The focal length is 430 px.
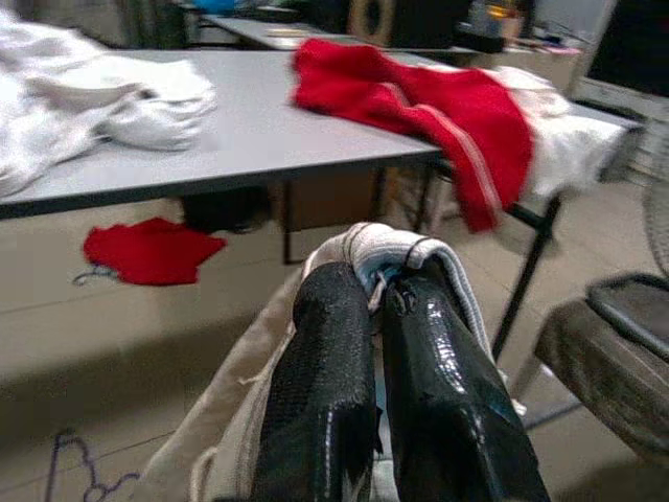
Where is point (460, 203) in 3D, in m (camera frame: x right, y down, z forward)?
(0.171, -0.065, 0.597)

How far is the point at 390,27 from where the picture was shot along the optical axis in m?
1.190

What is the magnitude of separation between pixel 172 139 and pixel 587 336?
72.0 cm

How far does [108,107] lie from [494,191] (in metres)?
0.470

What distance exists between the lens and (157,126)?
428mm

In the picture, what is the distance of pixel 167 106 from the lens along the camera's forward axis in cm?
44.2

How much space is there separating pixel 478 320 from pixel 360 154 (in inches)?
16.72

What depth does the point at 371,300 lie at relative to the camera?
84 millimetres

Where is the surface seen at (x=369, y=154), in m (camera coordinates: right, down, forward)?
(0.037, -0.111, 0.499)

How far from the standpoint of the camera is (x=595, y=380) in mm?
741

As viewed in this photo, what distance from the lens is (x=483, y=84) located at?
627mm

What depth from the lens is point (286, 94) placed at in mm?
663

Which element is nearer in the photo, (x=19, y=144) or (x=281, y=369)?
(x=281, y=369)

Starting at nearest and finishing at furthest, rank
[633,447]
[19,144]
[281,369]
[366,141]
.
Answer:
[281,369] → [19,144] → [366,141] → [633,447]

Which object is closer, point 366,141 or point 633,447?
point 366,141

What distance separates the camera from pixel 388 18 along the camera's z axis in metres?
1.177

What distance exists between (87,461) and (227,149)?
77.3 cm

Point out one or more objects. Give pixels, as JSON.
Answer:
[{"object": "red cloth", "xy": [146, 251]}]
